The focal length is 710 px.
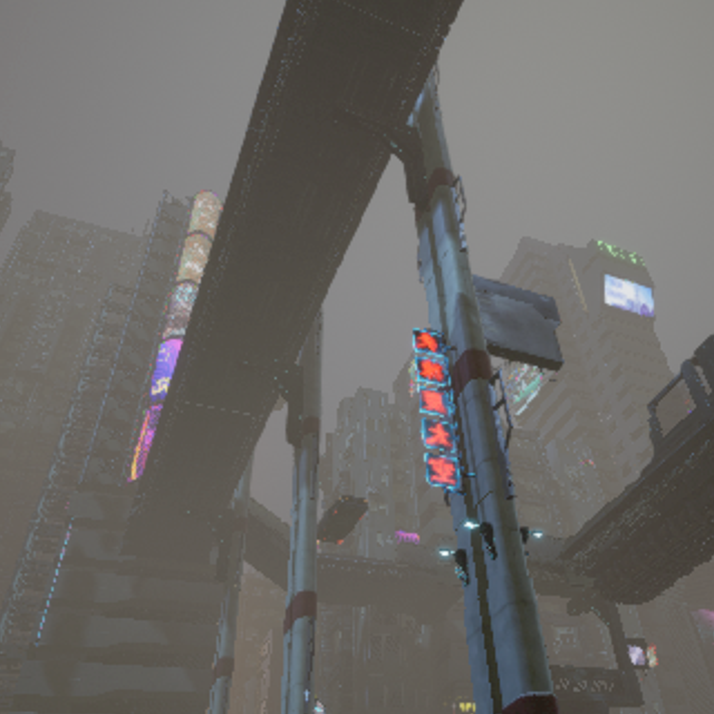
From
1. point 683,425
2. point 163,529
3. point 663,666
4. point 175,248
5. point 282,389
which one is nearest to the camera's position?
point 683,425

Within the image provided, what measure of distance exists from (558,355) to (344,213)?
1308 centimetres

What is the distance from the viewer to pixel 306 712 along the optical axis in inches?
1069

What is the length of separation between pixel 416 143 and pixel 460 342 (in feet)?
36.5

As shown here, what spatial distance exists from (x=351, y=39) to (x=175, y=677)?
4242 cm

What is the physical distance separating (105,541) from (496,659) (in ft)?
149

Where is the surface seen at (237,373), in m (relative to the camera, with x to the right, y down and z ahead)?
(-6.21, 0.84, 39.96)

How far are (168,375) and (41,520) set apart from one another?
611 inches

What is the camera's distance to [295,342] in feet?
128

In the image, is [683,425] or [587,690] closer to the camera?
[683,425]

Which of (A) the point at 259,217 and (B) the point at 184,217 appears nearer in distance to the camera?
(A) the point at 259,217

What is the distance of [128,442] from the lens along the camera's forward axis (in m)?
60.3

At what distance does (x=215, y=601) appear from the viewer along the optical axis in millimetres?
54309

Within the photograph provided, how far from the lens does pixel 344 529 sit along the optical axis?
40946 mm

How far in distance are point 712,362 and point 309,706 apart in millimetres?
20113

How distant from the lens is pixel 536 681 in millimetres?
13778

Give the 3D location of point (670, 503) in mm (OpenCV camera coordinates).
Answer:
(12938, 5983, 28144)

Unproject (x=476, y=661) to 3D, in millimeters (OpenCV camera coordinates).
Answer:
(2676, 6589, 15566)

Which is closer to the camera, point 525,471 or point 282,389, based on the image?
point 282,389

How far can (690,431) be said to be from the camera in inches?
1061

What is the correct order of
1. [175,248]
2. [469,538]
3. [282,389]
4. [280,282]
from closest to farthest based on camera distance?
[469,538] < [280,282] < [282,389] < [175,248]

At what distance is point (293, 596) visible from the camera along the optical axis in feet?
103

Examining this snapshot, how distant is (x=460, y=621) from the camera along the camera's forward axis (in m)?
57.4
